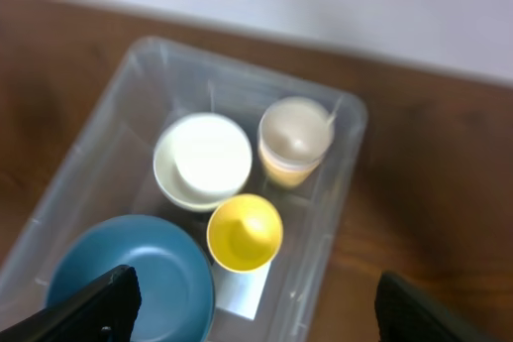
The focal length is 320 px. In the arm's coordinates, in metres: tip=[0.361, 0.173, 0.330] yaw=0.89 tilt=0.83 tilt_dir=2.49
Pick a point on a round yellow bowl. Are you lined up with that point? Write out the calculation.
Round yellow bowl: at (246, 222)
Going straight down, the gripper lands at: (262, 308)
Offset right in the picture ~ -0.015 m
Offset up in the picture ~ 0.082 m
Picture right, in the arm's axes = (cos(yaw), sin(yaw)) = (cos(0.89), sin(0.89)) = (0.629, 0.777)
Picture up, in the arm's axes = (-sin(yaw), cos(yaw)) = (-0.777, 0.629)
Move = offset right * picture right + offset up * picture up = -0.015 * (0.629, 0.777) + 0.082 * (-0.777, 0.629) = (-0.073, 0.040) m
Goal = tip + move = (0.361, 0.173) + (-0.073, 0.040) = (0.288, 0.213) m
Distance to move = sqrt((-0.073)**2 + 0.040**2) = 0.083 m
Lined up (within 0.02 m)? 0.083 >= 0.02, so no
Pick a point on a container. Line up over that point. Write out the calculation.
Container: at (174, 80)
Going straight down, the gripper lands at: (262, 308)
Offset right in the picture ~ -0.109 m
Offset up in the picture ~ 0.268 m
Picture right, in the arm's axes = (cos(yaw), sin(yaw)) = (cos(0.89), sin(0.89)) = (0.629, 0.777)
Picture up, in the arm's axes = (-sin(yaw), cos(yaw)) = (-0.777, 0.629)
Move = offset right * picture right + offset up * picture up = -0.109 * (0.629, 0.777) + 0.268 * (-0.777, 0.629) = (-0.277, 0.084) m
Goal = tip + move = (0.361, 0.173) + (-0.277, 0.084) = (0.084, 0.257) m
Distance to move = sqrt((-0.277)**2 + 0.084**2) = 0.289 m
Lined up already (within 0.02 m)? 0.289 >= 0.02, so no
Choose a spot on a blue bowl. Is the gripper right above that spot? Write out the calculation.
Blue bowl: at (142, 242)
Going straight down, the gripper lands at: (262, 308)
Offset right in the picture ~ -0.140 m
Offset up in the picture ~ 0.071 m
Picture right, in the arm's axes = (cos(yaw), sin(yaw)) = (cos(0.89), sin(0.89)) = (0.629, 0.777)
Picture up, in the arm's axes = (-sin(yaw), cos(yaw)) = (-0.777, 0.629)
Move = offset right * picture right + offset up * picture up = -0.140 * (0.629, 0.777) + 0.071 * (-0.777, 0.629) = (-0.143, -0.064) m
Goal = tip + move = (0.361, 0.173) + (-0.143, -0.064) = (0.218, 0.109) m
Distance to move = sqrt((-0.143)**2 + (-0.064)**2) = 0.157 m
Lined up (within 0.02 m)? 0.157 >= 0.02, so no
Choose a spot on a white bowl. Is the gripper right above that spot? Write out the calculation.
White bowl: at (203, 159)
Going straight down, the gripper lands at: (262, 308)
Offset right in the picture ~ -0.073 m
Offset up in the picture ~ 0.175 m
Picture right, in the arm's axes = (cos(yaw), sin(yaw)) = (cos(0.89), sin(0.89)) = (0.629, 0.777)
Picture up, in the arm's axes = (-sin(yaw), cos(yaw)) = (-0.777, 0.629)
Move = offset right * picture right + offset up * picture up = -0.073 * (0.629, 0.777) + 0.175 * (-0.777, 0.629) = (-0.182, 0.053) m
Goal = tip + move = (0.361, 0.173) + (-0.182, 0.053) = (0.179, 0.226) m
Distance to move = sqrt((-0.182)**2 + 0.053**2) = 0.190 m
Lined up (within 0.02 m)? 0.190 >= 0.02, so no
